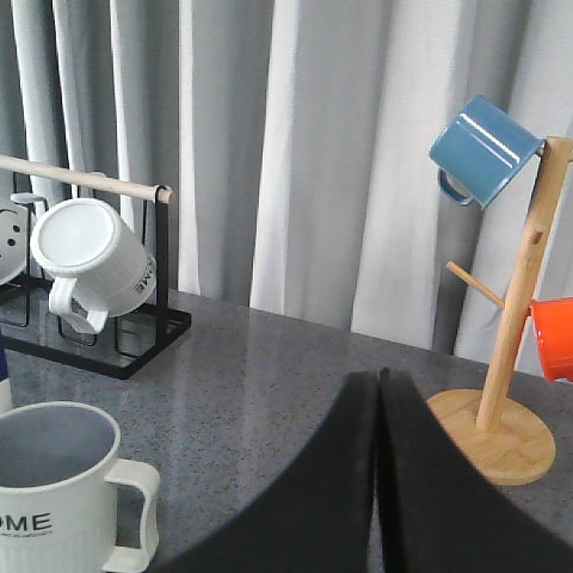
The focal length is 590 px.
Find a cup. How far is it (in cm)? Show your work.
Position in the image: (99, 265)
Opposite edges: (45, 214), (124, 313)
Apparent size = √((124 - 45)² + (313 - 214)²) = 127 px
Physical size ≈ 11.5 cm
Distance = focal length · physical size / apparent size = 590 · 11.5 / 127 = 53.4 cm
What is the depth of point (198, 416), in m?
0.54
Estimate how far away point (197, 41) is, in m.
0.66
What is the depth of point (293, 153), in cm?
67.1
